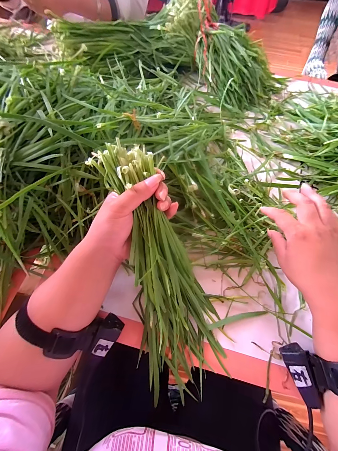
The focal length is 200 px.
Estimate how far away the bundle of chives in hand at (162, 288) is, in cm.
29.5
